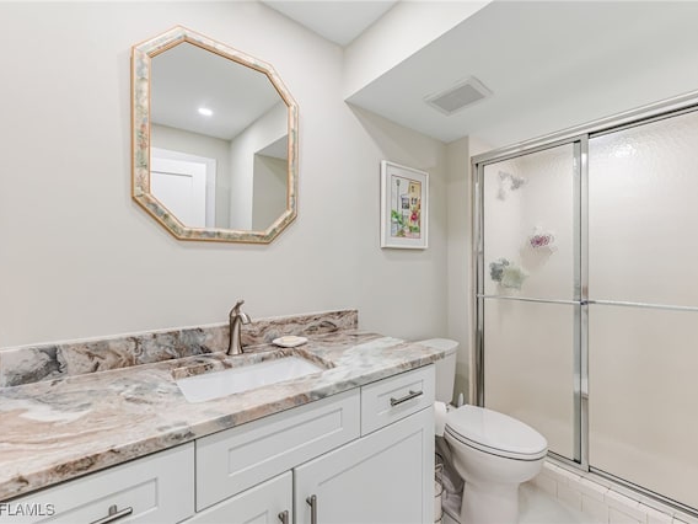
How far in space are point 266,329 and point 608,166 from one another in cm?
201

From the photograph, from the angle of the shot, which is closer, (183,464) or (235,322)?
(183,464)

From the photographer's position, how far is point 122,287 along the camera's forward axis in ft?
3.80

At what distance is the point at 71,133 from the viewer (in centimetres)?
108

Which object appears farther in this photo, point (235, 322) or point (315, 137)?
point (315, 137)

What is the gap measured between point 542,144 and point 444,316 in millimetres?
1282

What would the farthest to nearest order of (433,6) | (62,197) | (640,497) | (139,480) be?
(640,497) → (433,6) → (62,197) → (139,480)

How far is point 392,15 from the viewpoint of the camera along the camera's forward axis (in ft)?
4.82

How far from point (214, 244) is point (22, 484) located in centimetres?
91

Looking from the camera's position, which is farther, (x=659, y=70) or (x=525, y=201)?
(x=525, y=201)

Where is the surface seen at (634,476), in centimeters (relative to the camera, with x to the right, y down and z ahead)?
(149, 112, 162)

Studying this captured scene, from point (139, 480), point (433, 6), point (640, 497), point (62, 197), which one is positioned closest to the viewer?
point (139, 480)

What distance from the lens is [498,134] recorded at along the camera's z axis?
6.90ft

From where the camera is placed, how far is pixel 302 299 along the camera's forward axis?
5.20 ft

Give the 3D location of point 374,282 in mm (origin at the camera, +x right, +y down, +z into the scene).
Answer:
(152, 119, 1888)

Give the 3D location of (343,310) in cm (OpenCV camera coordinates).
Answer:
(-2, 26, 172)

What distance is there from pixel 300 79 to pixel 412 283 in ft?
4.33

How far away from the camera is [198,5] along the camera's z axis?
4.31 feet

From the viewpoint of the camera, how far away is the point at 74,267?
42.6 inches

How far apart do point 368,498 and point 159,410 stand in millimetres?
687

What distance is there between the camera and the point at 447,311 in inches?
91.9

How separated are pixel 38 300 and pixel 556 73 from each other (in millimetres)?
2213

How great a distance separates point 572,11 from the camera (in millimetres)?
1130
